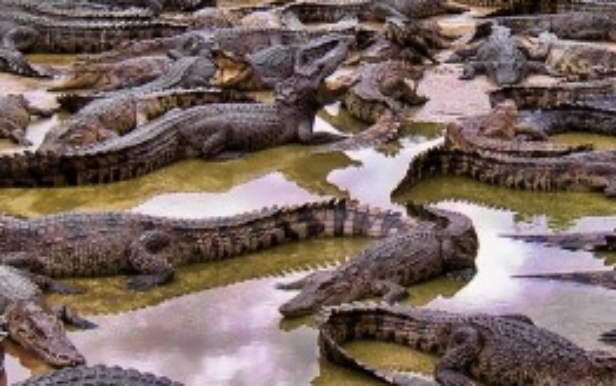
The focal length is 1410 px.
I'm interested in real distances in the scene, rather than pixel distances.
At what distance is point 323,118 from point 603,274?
3851 millimetres

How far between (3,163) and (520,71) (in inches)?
178

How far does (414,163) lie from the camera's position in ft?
26.6

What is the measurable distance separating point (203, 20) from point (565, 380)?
28.5 ft

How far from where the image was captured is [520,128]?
30.0ft

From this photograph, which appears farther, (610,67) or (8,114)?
(610,67)

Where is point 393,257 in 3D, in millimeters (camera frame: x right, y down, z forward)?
(395, 296, 6478)

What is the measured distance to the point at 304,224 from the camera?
7.19 meters

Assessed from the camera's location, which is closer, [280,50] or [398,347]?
[398,347]

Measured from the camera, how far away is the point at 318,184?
838 centimetres

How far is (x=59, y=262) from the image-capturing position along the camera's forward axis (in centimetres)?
662

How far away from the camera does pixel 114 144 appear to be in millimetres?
8402

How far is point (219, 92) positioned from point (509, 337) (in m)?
4.95

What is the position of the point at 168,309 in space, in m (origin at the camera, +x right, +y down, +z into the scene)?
(-0.62, 0.52, 6.32)

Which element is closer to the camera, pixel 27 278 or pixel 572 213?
pixel 27 278

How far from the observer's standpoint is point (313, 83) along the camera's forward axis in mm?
9368

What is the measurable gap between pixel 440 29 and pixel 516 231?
19.6ft

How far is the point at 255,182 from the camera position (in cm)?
847

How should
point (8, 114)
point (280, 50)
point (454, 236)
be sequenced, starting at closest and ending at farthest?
point (454, 236)
point (8, 114)
point (280, 50)

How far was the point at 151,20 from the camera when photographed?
1295 cm

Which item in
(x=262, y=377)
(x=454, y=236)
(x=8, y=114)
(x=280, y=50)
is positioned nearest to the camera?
(x=262, y=377)

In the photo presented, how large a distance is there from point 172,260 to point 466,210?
1868 millimetres

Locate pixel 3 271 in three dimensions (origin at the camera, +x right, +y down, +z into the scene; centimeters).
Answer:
(-133, 34, 626)
